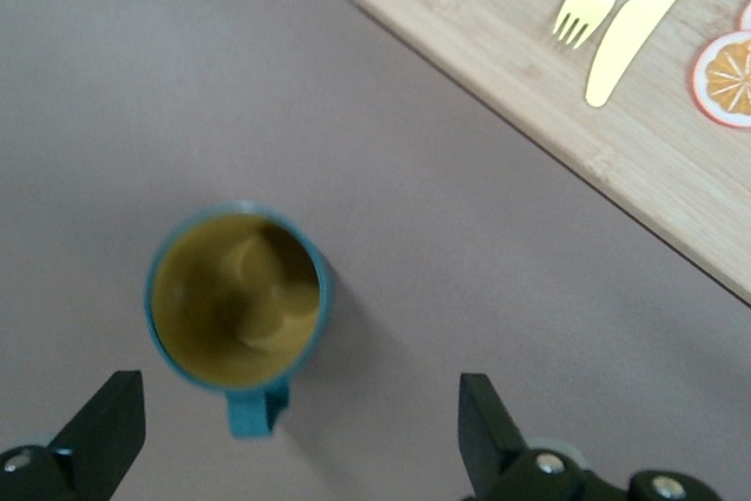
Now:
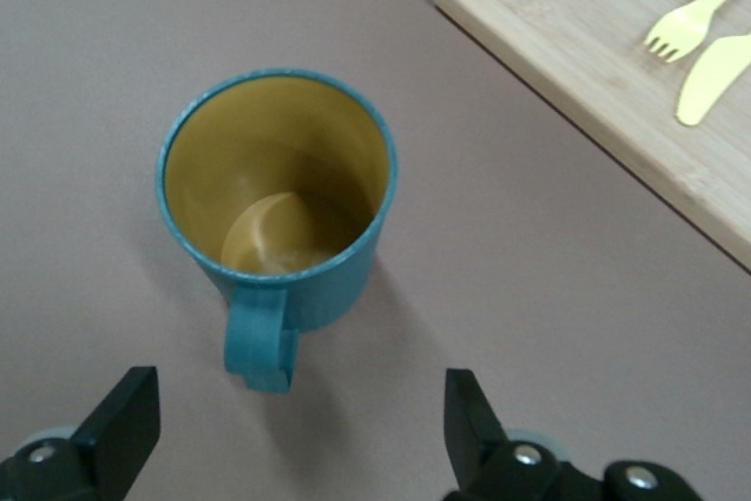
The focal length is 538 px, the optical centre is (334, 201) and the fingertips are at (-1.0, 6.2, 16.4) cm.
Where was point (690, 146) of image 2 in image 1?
[597, 127]
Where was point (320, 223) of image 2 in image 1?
[287, 259]
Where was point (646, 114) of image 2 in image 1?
[558, 100]
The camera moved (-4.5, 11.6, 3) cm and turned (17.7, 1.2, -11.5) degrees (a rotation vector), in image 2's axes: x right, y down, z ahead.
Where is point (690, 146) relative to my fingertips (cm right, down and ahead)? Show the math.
In image 1: (597, 127)
Lens distortion: small
Without the rotation = (597, 127) rotated by (-17.7, -1.2, 11.5) degrees = (581, 347)
Shift in y = 347 - 146 = 201 px
Pixels from centre = 347 - 201 = 146 px
Depth = (focal length * move down - pixels from centre * move ahead) / shift = (538 * 11.6 - 146 * 3) / 201 = (6240.8 - 438) / 201 = 5802.8 / 201 = 28.9 cm
Right of the camera: about 19.4 cm
Down from the camera: about -3.0 cm
Offset = (right, down, depth) - fingertips = (19.4, -3.0, 28.9) - (-1.0, 6.2, 16.4) = (20.4, -9.2, 12.5) cm
Between the fingers? no
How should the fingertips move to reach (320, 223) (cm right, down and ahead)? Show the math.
In image 1: (287, 259)
Lens distortion: small
Without the rotation = (287, 259) rotated by (-17.7, -1.2, 11.5) degrees = (242, 425)
Shift in y = 425 - 223 = 202 px
Pixels from centre = 425 - 201 = 224 px
Depth = (focal length * move down - pixels from centre * move ahead) / shift = (538 * 11.6 - 224 * 3) / 202 = (6240.8 - 672) / 202 = 5568.8 / 202 = 27.6 cm
Right of the camera = (x - centre x) * depth / focal length = (320 - 334) * 27.6 / 538 = -0.7 cm
Down from the camera = (y - centre y) * depth / focal length = (223 - 201) * 27.6 / 538 = 1.1 cm
Offset = (right, down, depth) - fingertips = (-0.7, 1.1, 27.6) - (-1.0, 6.2, 16.4) = (0.3, -5.1, 11.2) cm
Between the fingers? no
